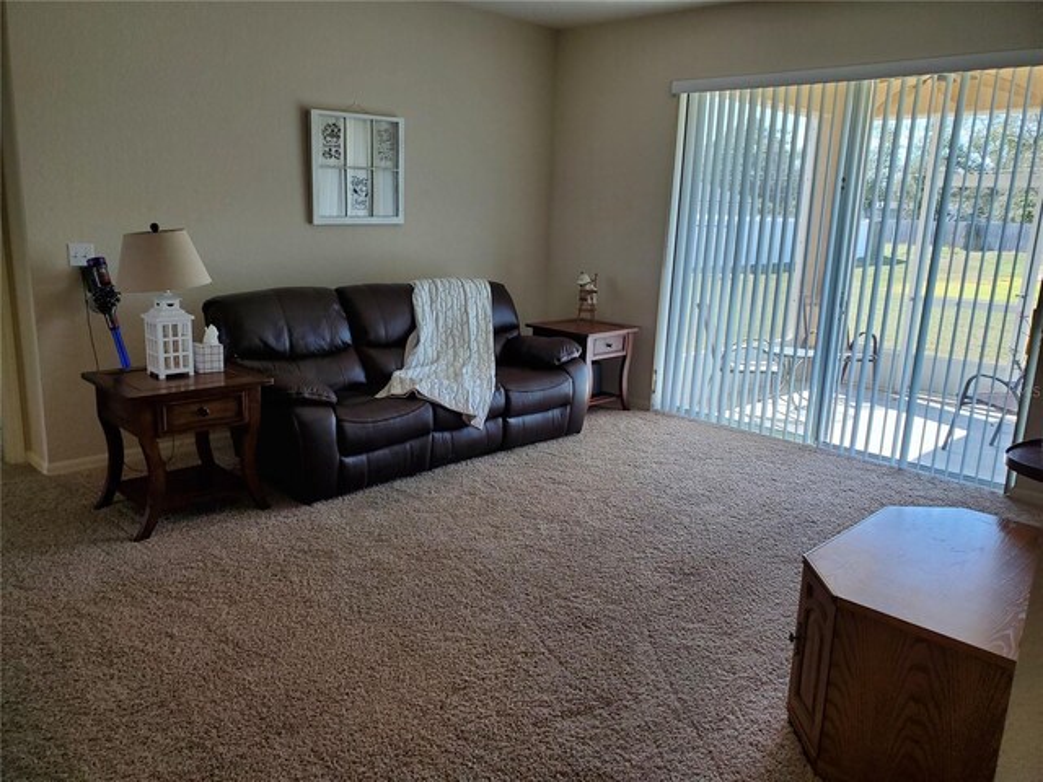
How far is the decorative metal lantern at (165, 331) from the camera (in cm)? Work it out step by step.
Edge pixels: (166, 294), (172, 376)
True size ≈ 35.9 cm
Size in pixels = √((172 − 166)² + (376 − 294)²) = 82 px
Focal length ≈ 790 px
Depth = focal length × true size ÷ size in pixels = 790 × 35.9 ÷ 82 = 345.9 cm
